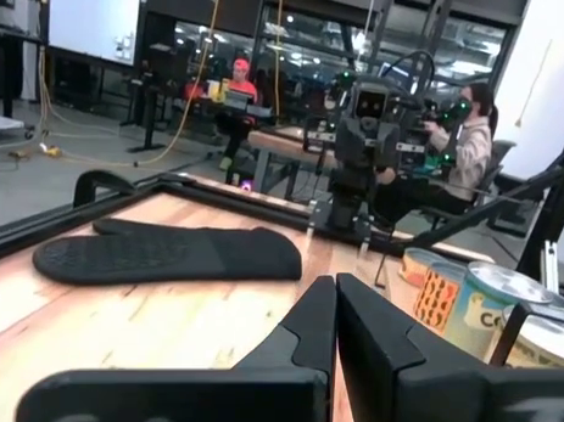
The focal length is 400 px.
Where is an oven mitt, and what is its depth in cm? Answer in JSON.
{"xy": [143, 253], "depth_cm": 49.8}
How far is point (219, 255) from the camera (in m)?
0.542
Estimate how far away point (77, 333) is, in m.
0.357
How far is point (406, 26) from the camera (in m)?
3.715
